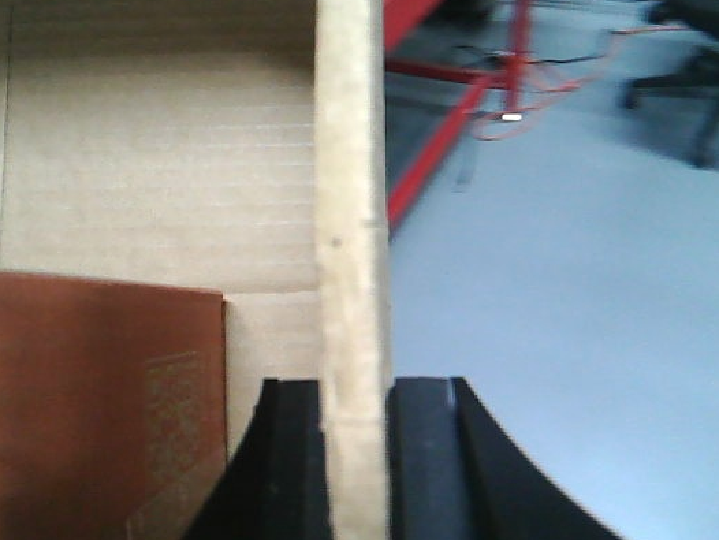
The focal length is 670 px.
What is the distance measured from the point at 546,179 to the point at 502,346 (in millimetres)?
527

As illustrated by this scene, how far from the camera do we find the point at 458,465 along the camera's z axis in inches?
3.49

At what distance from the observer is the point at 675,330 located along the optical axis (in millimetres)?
1296

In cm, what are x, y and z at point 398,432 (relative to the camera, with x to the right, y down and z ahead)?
(0.5, 2.2, 9.2)

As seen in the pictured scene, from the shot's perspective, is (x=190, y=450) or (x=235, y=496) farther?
(x=190, y=450)

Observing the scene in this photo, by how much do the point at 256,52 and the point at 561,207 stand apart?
1369 mm

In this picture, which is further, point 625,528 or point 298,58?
point 625,528

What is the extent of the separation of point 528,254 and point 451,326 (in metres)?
0.256

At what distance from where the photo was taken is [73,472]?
163 millimetres

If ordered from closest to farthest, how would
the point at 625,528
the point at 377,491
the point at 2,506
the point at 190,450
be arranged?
the point at 377,491 → the point at 2,506 → the point at 190,450 → the point at 625,528

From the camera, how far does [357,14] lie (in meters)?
0.093

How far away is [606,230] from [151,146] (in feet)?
4.475

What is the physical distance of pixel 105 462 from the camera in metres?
0.179

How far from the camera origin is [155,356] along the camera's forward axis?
0.680 ft

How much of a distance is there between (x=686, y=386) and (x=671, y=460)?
0.493 feet

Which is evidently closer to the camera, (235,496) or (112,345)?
(235,496)

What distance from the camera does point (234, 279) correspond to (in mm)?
269

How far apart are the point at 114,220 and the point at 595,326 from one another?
3.843 ft

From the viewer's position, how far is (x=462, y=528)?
0.080 meters

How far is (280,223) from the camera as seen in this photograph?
0.885 feet

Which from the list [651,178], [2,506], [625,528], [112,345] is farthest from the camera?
[651,178]

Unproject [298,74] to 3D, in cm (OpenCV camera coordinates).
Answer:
(-2.5, -7.9, 27.3)

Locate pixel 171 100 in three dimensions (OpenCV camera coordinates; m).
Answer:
(-0.077, -0.069, 0.276)
